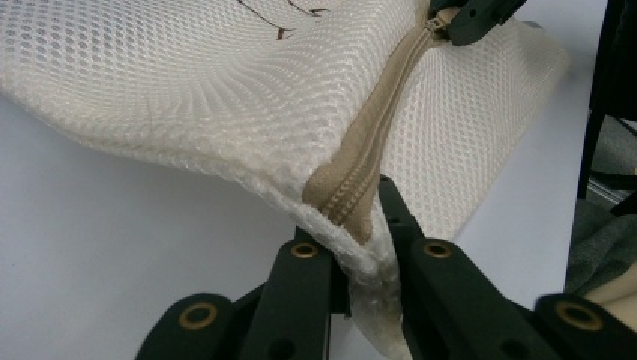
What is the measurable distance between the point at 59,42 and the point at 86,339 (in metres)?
0.102

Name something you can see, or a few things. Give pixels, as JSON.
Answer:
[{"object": "beige zipper", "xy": [380, 141]}]

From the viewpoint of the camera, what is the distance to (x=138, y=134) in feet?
0.288

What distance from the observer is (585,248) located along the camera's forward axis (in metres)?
0.214

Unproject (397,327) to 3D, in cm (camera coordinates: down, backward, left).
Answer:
(3.6, -7.9, -1.9)

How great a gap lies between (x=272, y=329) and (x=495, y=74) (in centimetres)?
19.6

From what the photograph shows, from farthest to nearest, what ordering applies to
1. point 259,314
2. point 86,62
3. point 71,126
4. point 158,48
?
point 158,48 > point 86,62 > point 71,126 > point 259,314

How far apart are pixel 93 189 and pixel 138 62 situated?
5.6 cm

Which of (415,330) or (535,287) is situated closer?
(415,330)

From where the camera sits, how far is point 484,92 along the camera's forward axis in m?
0.182

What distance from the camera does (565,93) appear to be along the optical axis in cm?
22.6

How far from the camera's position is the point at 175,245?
4.70 inches

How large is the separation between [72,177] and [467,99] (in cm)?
18.8

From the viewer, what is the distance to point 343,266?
75 millimetres

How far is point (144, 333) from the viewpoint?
0.339ft

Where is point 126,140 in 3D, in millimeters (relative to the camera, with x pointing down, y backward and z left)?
(-11, -89, 53)

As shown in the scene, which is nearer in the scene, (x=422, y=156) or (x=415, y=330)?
(x=415, y=330)

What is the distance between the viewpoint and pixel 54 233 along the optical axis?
4.45 inches
